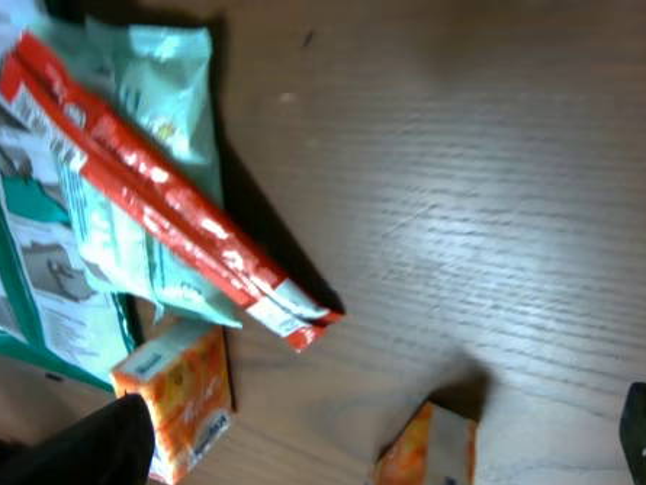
### To get the barcode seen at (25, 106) closer to the gripper, should someone slide it right or left in the camera image?
right

### Does hugging the left side of the frame give less or more clearance from the red packet seen at (106, 151) than hugging the right side?
less

### Suppose a camera move to centre the red packet seen at (106, 151) is too small. Which side of centre will the red packet seen at (106, 151) still be on, left or right?
left

### If the frame stays fixed, which way must the picture move to put the barcode in the centre, right or left?
right

